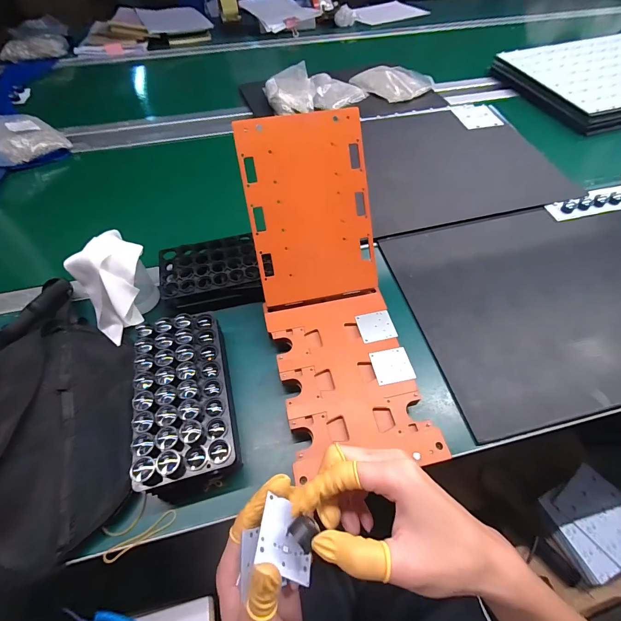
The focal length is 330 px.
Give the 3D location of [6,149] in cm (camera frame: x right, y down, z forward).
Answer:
(-64.0, -33.9, 70.0)

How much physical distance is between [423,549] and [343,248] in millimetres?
342

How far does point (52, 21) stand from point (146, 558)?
1.701 m

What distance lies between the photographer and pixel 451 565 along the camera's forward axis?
20.9 cm

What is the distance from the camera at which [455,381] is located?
44.4 cm

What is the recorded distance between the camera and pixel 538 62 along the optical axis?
2.949 ft

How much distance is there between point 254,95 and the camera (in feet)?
2.925

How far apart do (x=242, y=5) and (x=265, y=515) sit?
160.8cm

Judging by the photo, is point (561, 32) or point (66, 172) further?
point (561, 32)

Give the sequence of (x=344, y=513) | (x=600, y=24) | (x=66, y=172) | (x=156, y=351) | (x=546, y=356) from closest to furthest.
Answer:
(x=344, y=513)
(x=156, y=351)
(x=546, y=356)
(x=66, y=172)
(x=600, y=24)

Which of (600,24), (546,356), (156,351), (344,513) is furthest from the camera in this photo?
(600,24)

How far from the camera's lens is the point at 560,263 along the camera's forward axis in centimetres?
55.0

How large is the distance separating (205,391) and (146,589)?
794 mm

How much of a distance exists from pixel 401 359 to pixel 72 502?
408mm

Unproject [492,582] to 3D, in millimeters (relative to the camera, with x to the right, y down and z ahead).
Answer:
(118, 176, 216)

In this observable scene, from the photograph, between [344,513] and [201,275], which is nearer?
[344,513]

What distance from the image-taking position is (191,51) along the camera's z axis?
1.154 meters

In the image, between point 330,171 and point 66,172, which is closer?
point 330,171

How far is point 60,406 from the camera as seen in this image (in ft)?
1.335

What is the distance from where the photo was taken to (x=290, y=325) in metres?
0.455

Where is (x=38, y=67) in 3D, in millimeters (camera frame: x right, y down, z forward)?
(-860, -767, 1051)

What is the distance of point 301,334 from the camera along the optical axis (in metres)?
0.448

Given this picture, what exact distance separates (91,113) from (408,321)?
1.391 meters
